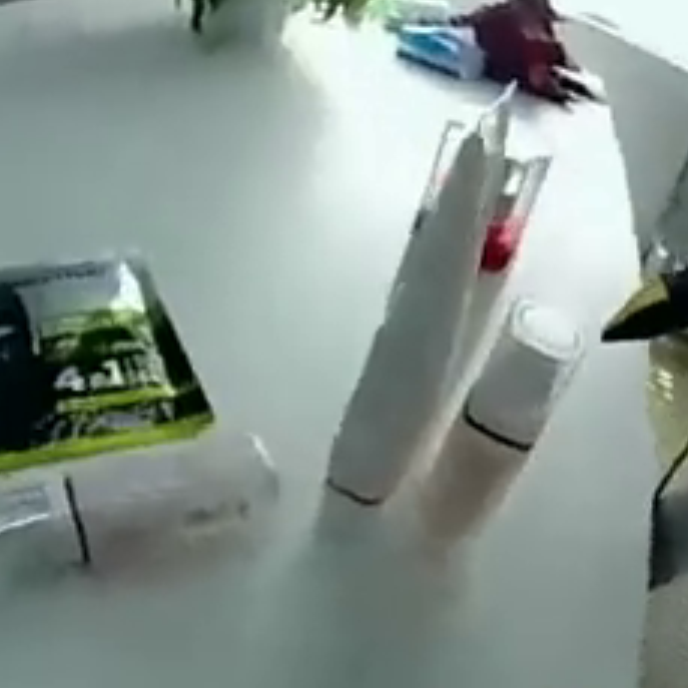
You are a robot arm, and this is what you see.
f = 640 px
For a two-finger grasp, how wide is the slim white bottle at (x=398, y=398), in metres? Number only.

0.024

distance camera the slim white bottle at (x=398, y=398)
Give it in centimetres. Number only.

20.6

